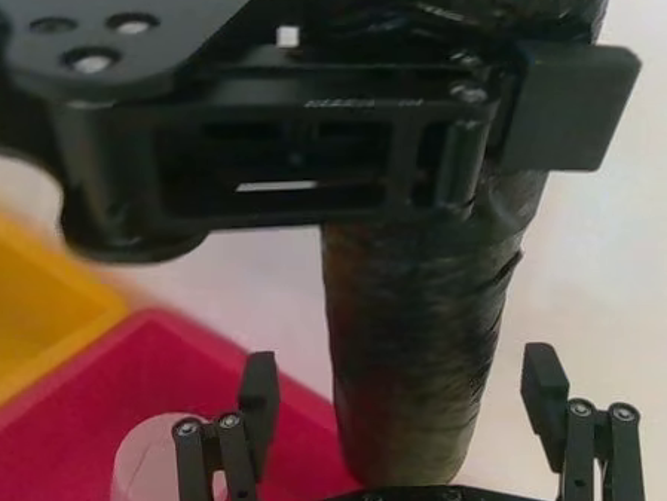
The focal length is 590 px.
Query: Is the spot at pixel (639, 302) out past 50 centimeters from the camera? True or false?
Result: false
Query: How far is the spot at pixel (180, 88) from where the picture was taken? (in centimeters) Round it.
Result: 7 centimeters
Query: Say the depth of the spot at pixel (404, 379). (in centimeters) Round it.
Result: 13 centimeters
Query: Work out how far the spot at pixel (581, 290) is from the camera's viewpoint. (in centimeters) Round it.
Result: 24 centimeters
